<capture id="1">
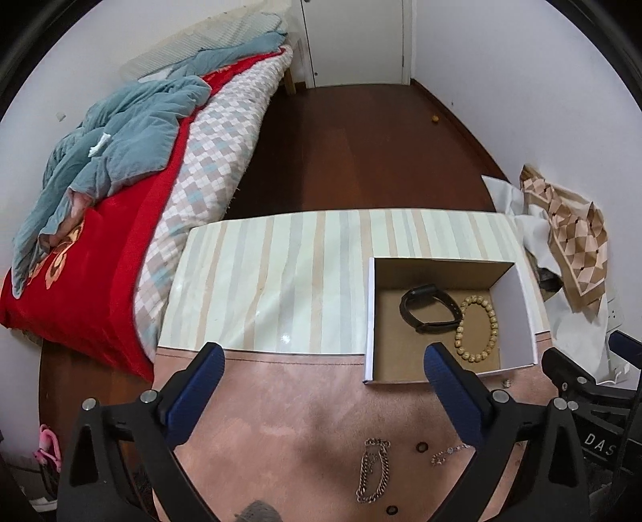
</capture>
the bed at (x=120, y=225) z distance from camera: 34 cm
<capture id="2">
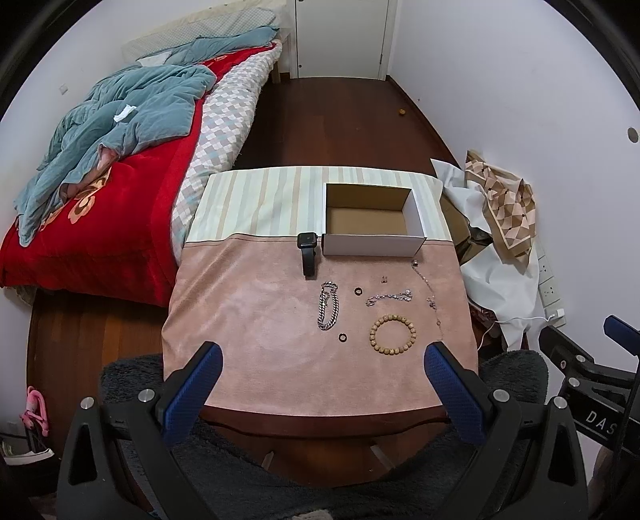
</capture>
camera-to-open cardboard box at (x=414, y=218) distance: 44 cm
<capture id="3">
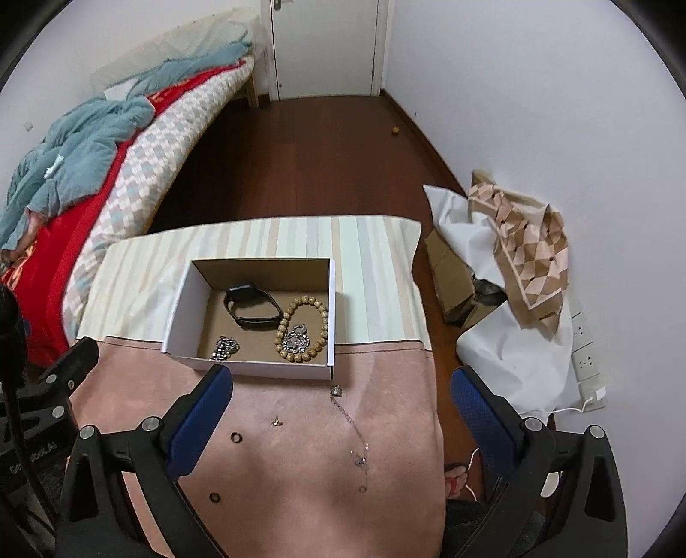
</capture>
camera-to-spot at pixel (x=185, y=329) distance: 27 cm
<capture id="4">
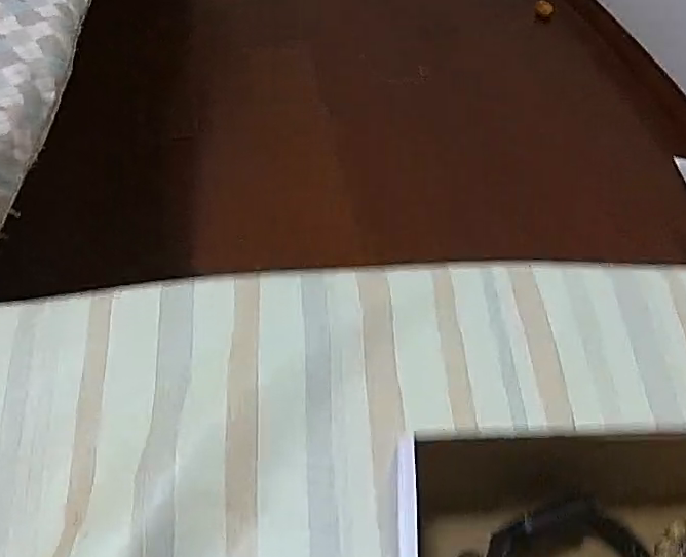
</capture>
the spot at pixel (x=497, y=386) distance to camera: 29 cm
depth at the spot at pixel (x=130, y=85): 129 cm
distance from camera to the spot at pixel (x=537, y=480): 23 cm
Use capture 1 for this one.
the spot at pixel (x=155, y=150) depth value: 42 cm
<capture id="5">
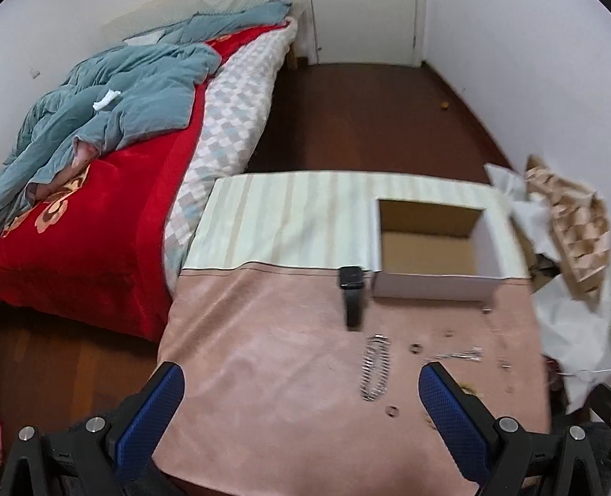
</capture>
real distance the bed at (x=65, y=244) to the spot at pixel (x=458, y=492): 81 cm
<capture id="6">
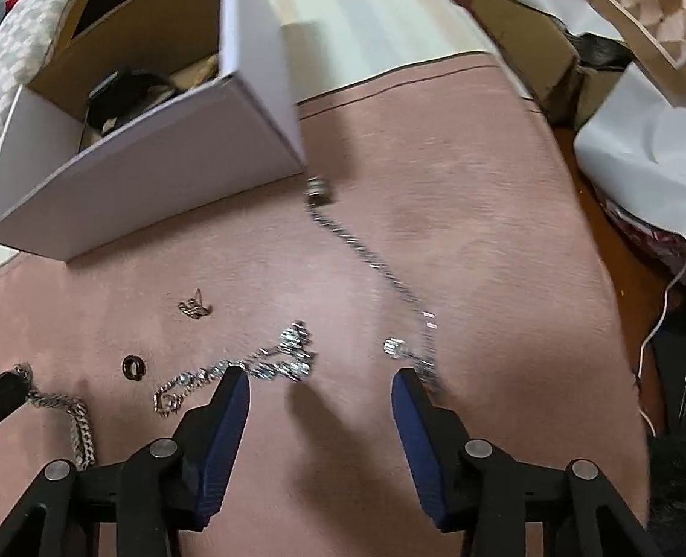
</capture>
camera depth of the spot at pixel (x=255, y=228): 17 cm
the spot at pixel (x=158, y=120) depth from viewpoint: 11 cm
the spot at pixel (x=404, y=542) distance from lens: 12 cm
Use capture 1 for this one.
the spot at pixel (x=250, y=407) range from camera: 25 cm
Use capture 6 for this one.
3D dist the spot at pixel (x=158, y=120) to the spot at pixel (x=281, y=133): 5 cm
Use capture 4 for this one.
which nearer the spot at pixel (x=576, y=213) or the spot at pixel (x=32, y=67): The spot at pixel (x=32, y=67)
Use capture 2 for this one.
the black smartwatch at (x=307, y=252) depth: 41 cm
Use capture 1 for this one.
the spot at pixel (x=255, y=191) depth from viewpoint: 108 cm
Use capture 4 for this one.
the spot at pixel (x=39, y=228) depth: 101 cm
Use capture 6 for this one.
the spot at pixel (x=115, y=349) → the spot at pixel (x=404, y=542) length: 17 cm
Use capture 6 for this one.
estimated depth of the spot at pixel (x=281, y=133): 14 cm
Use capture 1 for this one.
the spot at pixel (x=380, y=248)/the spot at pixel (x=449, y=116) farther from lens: The spot at pixel (x=449, y=116)
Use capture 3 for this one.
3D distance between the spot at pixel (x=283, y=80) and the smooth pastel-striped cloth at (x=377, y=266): 216 cm
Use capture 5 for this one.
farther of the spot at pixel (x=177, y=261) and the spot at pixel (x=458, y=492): The spot at pixel (x=177, y=261)
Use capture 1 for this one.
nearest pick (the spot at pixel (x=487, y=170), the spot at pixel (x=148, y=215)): The spot at pixel (x=148, y=215)
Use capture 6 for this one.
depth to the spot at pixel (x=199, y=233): 18 cm
